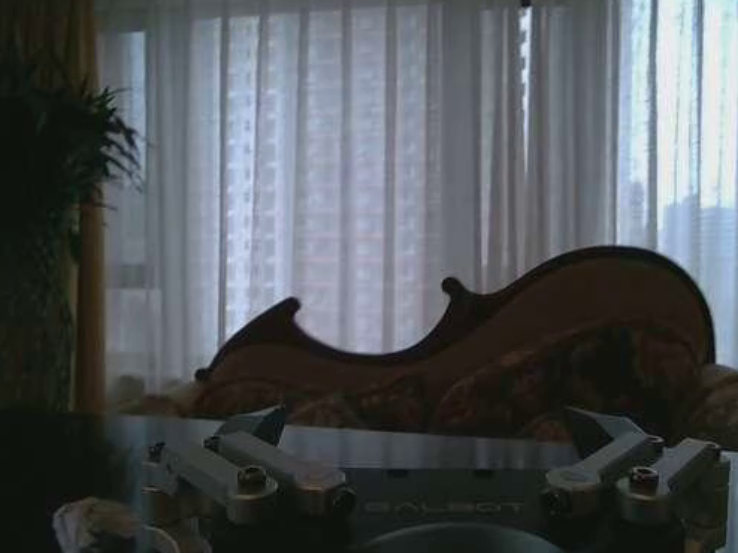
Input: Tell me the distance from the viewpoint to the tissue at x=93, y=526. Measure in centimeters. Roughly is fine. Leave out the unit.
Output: 41
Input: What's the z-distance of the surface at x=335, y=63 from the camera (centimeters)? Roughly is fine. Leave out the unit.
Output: 256
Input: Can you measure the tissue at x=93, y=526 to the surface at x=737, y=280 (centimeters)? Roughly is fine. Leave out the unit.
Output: 246
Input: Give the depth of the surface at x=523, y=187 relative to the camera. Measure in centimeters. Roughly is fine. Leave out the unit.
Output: 241
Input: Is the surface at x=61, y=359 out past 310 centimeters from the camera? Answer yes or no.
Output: no
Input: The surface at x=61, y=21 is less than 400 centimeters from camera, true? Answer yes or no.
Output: yes
